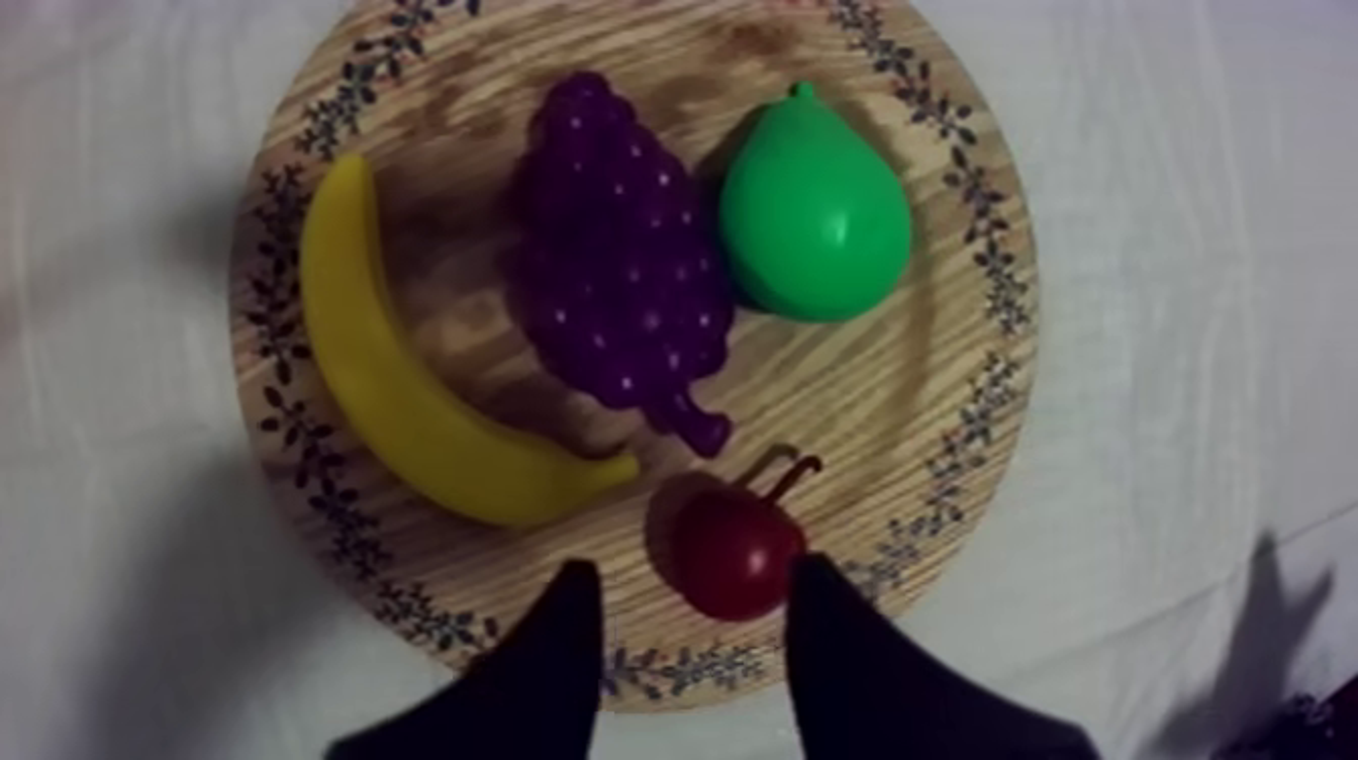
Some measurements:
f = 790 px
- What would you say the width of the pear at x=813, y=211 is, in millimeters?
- 71 mm
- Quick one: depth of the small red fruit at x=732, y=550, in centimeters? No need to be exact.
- 27 cm
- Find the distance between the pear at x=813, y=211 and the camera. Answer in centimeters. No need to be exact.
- 25 cm
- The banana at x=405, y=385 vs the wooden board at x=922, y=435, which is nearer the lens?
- The banana
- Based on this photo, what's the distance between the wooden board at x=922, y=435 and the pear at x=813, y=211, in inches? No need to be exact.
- 5 in
